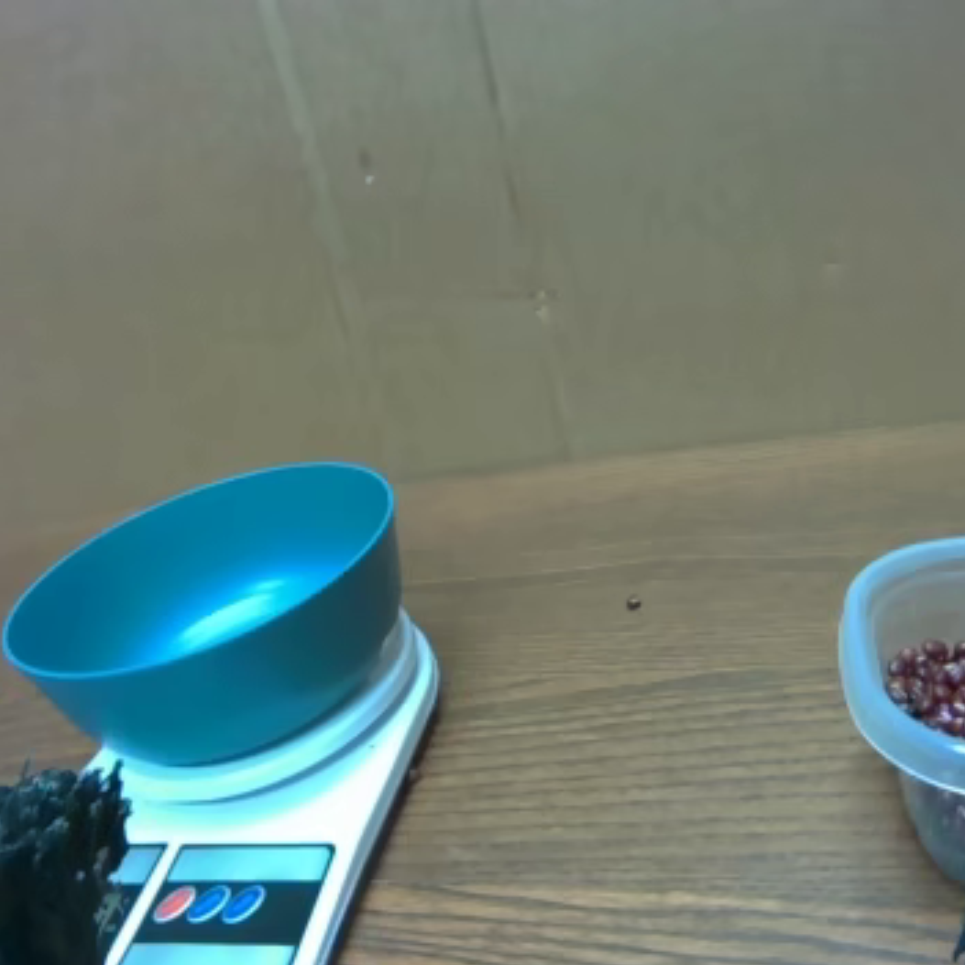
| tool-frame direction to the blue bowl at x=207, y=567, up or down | down |
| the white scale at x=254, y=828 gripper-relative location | left: 0.12 meters; down: 0.19 meters; forward: 0.18 meters |
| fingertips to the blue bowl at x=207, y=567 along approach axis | 0.32 meters |
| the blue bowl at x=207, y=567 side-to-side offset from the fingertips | left: 0.18 meters |
